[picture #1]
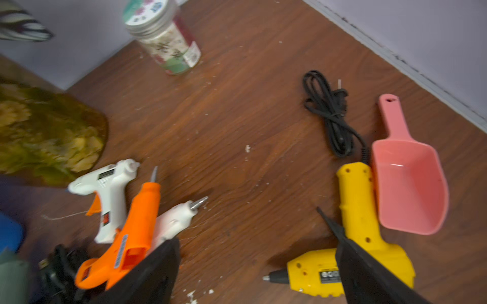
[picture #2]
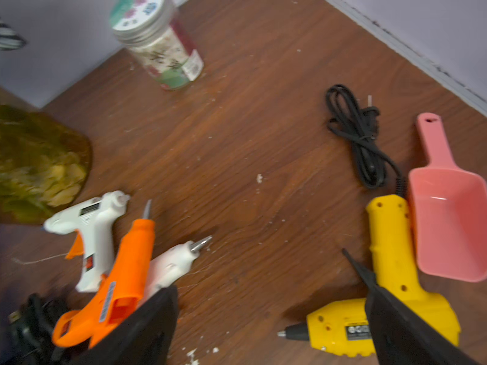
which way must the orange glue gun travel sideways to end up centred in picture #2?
Right.

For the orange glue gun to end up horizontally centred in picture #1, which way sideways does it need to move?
Right.

